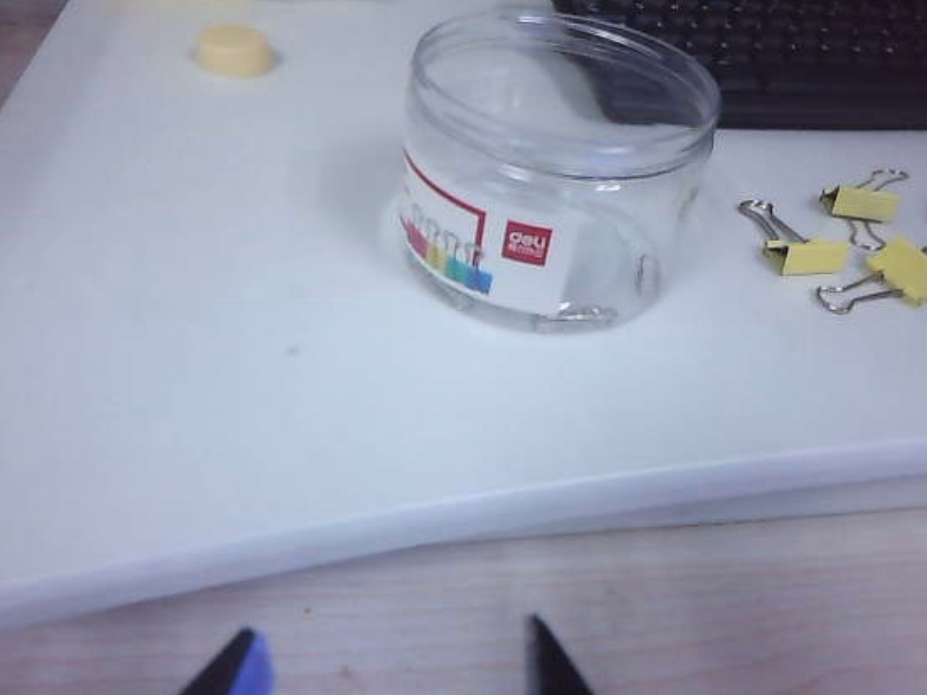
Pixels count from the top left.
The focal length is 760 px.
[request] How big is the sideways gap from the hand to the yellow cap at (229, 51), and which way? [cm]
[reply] 10.5 centimeters left, more or less.
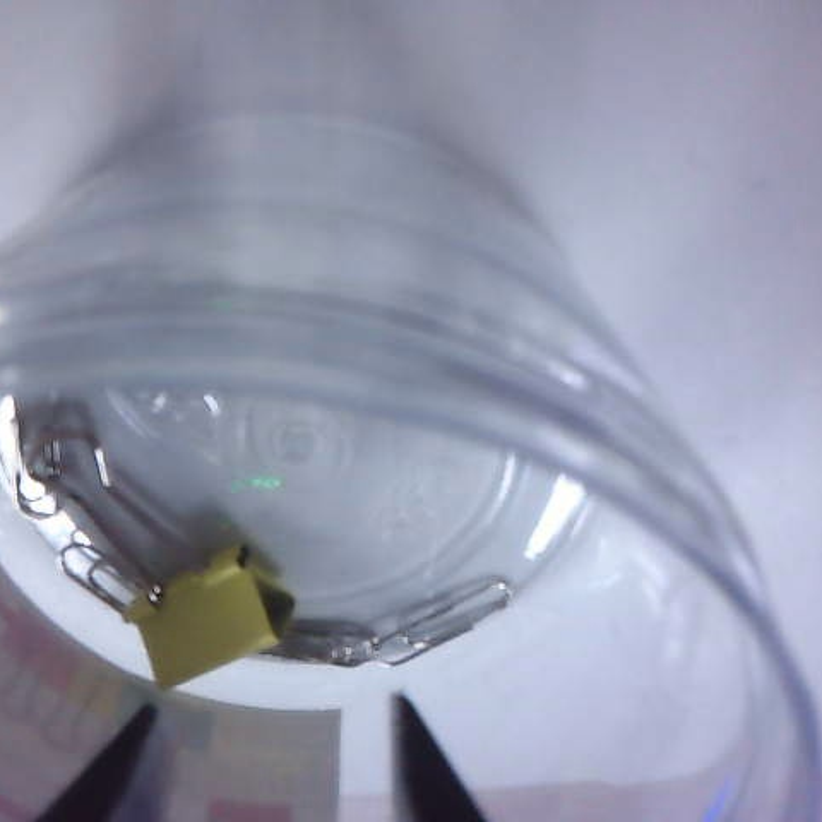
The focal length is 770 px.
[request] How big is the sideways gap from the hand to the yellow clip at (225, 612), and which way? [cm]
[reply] 1.3 centimeters left, more or less.
